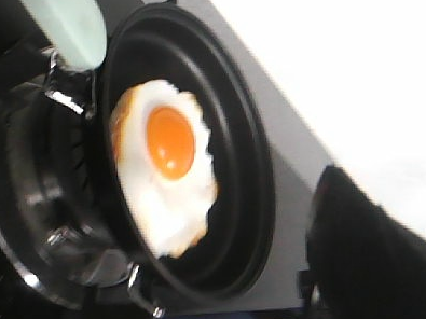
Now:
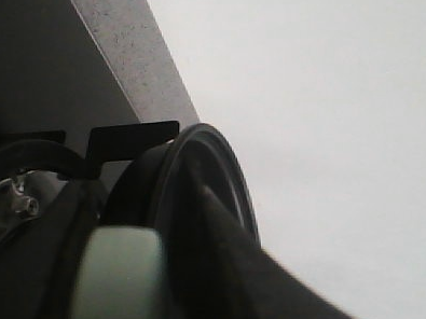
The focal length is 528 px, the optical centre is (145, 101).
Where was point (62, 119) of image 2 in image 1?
hidden
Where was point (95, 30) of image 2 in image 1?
out of view
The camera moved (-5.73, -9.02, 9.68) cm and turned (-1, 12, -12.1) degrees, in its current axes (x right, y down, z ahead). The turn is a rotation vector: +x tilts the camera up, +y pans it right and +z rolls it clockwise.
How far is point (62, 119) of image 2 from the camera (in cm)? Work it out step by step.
Match in image 1: hidden, so can't triangulate
Estimated depth ≈ 28.9 cm
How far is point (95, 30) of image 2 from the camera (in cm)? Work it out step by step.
Match in image 1: out of view, so can't triangulate
Estimated depth ≈ 33.8 cm
